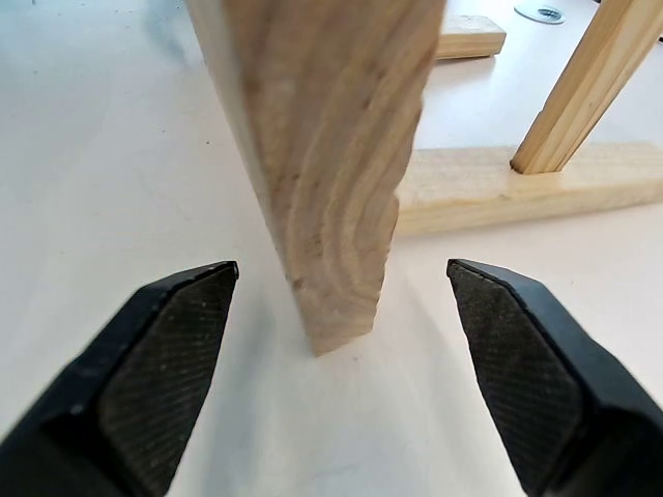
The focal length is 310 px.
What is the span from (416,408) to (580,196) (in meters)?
0.142

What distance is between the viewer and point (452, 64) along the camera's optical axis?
0.271 meters

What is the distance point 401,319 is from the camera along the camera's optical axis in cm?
13.3

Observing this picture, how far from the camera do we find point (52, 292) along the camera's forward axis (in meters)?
0.131

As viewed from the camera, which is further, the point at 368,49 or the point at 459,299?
the point at 459,299

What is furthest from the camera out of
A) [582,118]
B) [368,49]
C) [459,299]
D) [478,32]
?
[478,32]

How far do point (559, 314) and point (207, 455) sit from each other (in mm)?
108

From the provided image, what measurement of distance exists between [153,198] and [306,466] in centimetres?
14.6

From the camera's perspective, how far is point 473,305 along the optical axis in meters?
0.087

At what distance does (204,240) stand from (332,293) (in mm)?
89

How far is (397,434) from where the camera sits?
10.9cm

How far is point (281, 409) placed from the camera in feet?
0.364

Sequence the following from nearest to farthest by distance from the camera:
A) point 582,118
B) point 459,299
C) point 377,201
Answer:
point 377,201 < point 459,299 < point 582,118

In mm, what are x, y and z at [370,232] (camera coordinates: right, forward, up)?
(7, 77, 6)

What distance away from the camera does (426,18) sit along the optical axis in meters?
0.045

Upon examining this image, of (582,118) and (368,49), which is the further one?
(582,118)

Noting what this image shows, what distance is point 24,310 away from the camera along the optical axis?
0.413ft

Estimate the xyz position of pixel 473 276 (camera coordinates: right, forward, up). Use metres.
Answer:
(0.037, 0.087, -0.006)

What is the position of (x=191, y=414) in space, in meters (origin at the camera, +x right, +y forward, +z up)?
(-0.034, 0.073, -0.037)

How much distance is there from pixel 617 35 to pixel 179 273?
0.562 ft

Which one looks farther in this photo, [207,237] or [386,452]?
[207,237]

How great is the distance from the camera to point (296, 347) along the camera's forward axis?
0.405ft

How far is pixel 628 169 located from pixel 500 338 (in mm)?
177
